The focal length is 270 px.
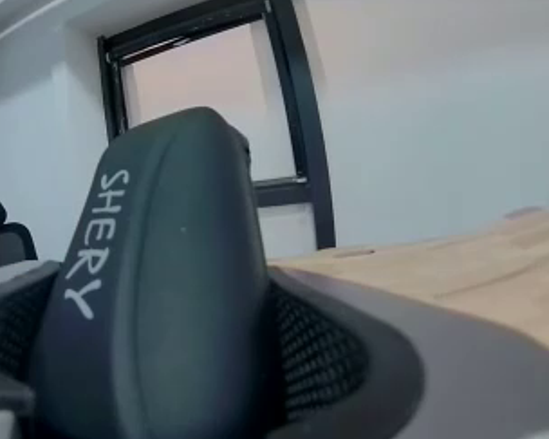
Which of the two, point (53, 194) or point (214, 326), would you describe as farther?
point (53, 194)

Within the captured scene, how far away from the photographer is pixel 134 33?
0.99m

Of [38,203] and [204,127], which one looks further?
[38,203]

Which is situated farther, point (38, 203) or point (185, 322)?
point (38, 203)

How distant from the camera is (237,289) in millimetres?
92

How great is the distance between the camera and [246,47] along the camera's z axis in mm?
1061

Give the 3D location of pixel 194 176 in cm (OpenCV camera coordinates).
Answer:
(-2.9, -1.5, 9.8)

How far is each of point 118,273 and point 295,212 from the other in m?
1.18

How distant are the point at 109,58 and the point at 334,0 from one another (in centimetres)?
112.3

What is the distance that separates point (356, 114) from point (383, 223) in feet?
1.50

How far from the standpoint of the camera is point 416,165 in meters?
1.17

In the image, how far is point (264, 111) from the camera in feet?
3.77

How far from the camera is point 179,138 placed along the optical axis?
10.2 centimetres

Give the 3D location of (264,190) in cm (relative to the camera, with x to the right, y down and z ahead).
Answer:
(-3.9, -11.9, 118.5)

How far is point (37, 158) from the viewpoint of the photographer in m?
0.89

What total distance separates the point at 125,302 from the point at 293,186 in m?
1.12

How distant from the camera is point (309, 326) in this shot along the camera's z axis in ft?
0.31
